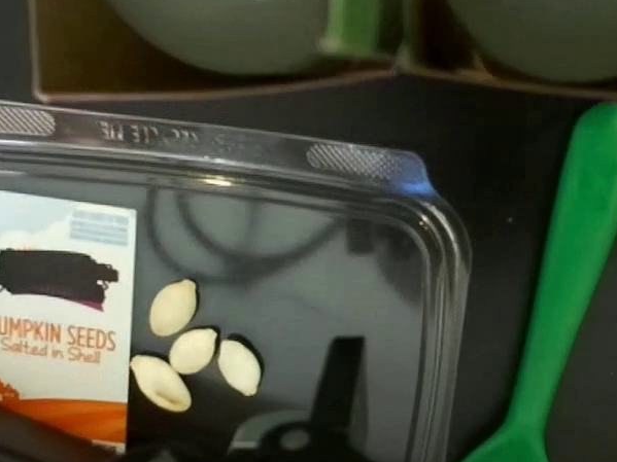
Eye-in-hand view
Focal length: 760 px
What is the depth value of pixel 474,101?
Approx. 22.1cm
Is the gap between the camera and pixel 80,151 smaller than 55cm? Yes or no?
Yes
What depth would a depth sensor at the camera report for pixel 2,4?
Approx. 24.0cm
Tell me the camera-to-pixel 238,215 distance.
Approx. 24.1cm
